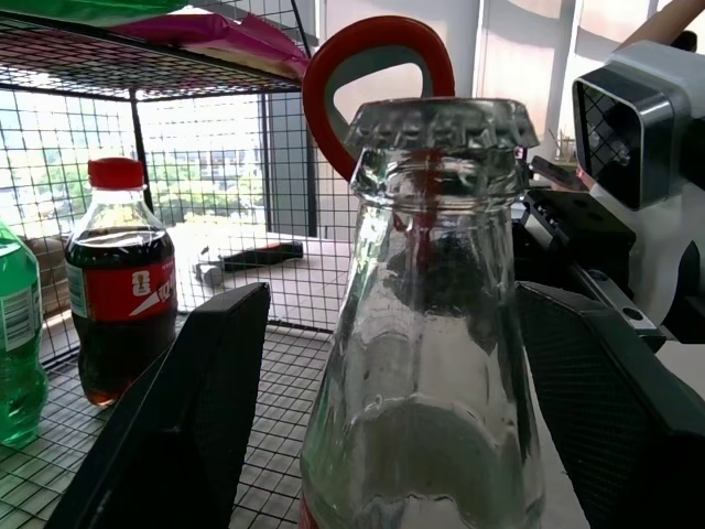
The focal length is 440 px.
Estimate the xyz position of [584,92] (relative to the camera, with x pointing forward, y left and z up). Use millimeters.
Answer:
(149, -80, 60)

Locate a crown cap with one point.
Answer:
[442,120]

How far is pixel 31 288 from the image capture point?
0.23 metres

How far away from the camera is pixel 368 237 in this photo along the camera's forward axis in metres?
0.09

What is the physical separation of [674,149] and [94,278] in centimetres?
27.4

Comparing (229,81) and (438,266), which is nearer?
(438,266)

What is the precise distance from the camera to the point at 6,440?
23.7 centimetres

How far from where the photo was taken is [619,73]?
0.467 feet

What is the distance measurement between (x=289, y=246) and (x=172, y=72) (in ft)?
1.17

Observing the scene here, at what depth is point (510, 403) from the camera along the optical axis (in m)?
0.08

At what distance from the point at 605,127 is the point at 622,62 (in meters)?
0.02

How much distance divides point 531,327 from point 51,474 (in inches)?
10.14

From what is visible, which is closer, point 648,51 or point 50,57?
point 648,51

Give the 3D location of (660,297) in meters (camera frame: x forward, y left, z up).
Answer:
(0.154, -0.110, -0.012)

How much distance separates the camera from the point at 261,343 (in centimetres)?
9.7

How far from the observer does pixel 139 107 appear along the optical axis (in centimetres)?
38.7

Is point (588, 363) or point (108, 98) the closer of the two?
point (588, 363)

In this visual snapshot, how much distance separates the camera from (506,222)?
0.08m
